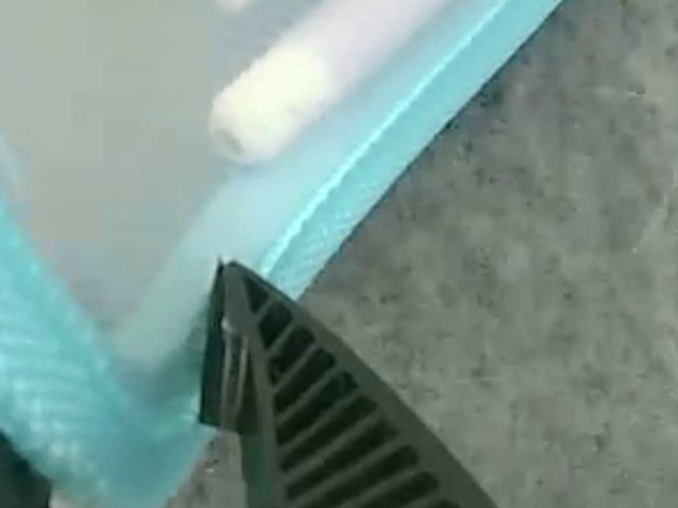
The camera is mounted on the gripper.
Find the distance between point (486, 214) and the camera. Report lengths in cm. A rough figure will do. 20
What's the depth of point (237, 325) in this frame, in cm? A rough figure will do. 12
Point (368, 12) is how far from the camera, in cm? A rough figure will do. 17
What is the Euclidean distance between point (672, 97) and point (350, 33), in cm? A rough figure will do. 8
